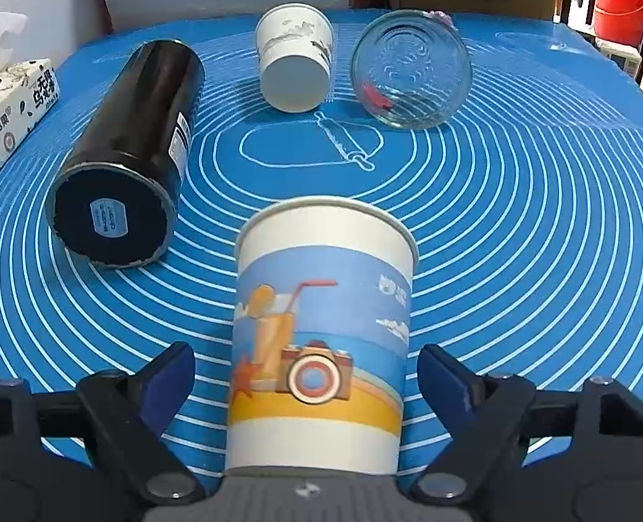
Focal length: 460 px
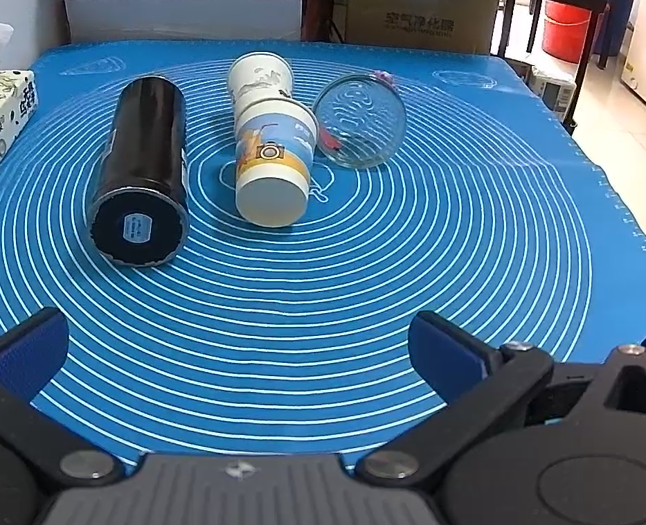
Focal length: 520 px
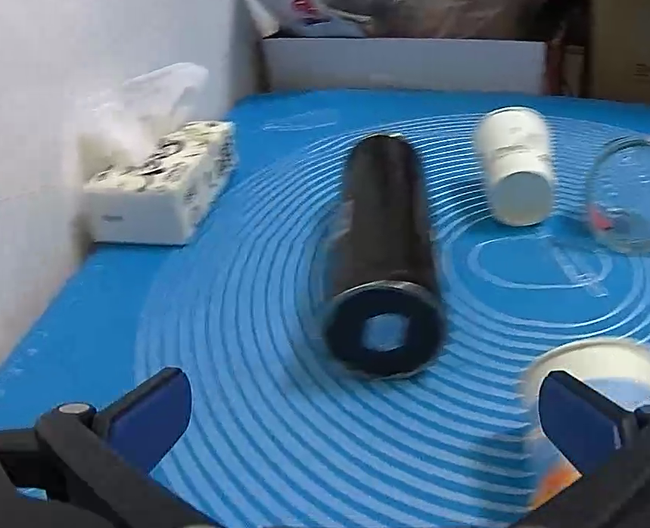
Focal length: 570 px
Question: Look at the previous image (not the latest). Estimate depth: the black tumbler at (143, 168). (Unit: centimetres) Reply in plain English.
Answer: About 32.5 cm from the camera.

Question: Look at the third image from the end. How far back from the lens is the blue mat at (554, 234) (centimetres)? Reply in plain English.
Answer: 23.6 cm from the camera.

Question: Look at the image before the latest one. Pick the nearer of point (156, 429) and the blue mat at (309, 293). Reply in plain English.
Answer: That would be point (156, 429).

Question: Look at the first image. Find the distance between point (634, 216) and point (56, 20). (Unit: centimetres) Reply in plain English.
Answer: The distance is about 67.8 cm.

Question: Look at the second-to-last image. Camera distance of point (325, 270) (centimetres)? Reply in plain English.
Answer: Roughly 36.4 cm from the viewpoint.

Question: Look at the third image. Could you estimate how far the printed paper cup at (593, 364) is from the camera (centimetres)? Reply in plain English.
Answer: Its depth is about 21.5 cm.

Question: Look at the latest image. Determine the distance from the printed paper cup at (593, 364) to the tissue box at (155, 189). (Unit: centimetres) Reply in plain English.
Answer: Looks like 32.6 cm.

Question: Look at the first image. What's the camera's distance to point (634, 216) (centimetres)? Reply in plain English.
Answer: Looks like 24.2 cm.

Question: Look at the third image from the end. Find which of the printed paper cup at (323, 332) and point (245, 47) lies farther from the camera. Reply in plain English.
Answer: Point (245, 47) is further.

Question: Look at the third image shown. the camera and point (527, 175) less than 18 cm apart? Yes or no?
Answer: No

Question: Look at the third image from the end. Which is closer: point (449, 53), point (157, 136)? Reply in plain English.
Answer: Point (157, 136).

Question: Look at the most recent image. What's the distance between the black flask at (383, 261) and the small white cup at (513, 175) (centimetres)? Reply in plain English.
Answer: Best guess: 15.7 cm.

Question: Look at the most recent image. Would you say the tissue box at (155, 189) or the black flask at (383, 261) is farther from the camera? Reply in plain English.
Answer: The tissue box.

